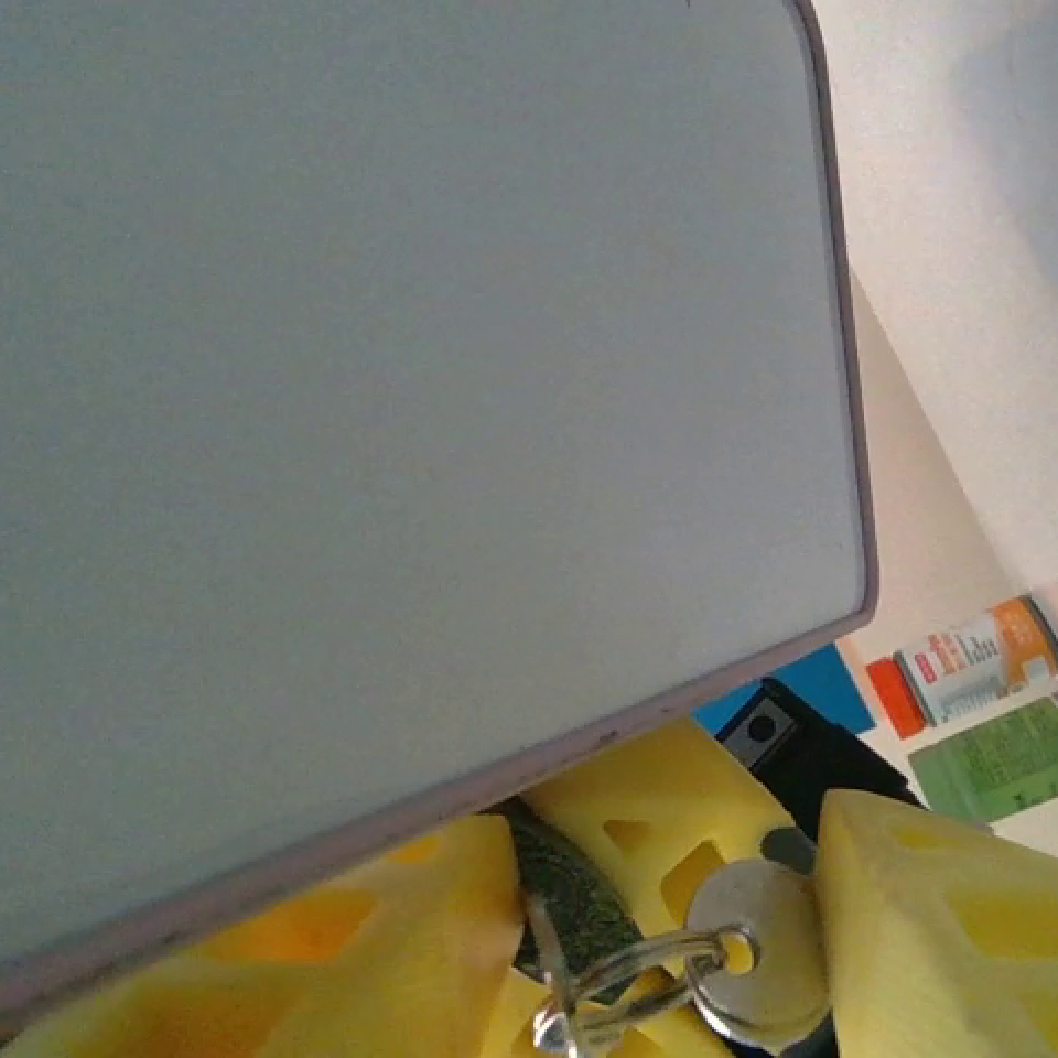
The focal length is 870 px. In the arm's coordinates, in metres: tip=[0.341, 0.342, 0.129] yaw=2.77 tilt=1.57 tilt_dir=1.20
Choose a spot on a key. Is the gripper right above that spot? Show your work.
Key: pixel (757, 984)
Going straight down, the gripper lands: right of the picture
Gap right in the picture: about 0.017 m, ignoring height (the point only appears left of the landing spot because of the viewpoint)
Gap up in the picture: about 0.008 m
Picture right, in the arm's axes = (cos(yaw), sin(yaw)) = (cos(2.77), sin(2.77)) = (-0.932, 0.363)
Picture up, in the arm's axes = (-sin(yaw), cos(yaw)) = (-0.363, -0.932)
Move = gap right * picture right + gap up * picture up = 0.017 * (-0.932, 0.363) + 0.008 * (-0.363, -0.932) = (-0.019, -0.001) m
Goal = tip + move = (0.341, 0.342) + (-0.019, -0.001) = (0.322, 0.341) m
Distance to move = sqrt((-0.019)^2 + (-0.001)^2) = 0.019 m
Lined up (within 0.02 m)? 0.019 < 0.02, so yes
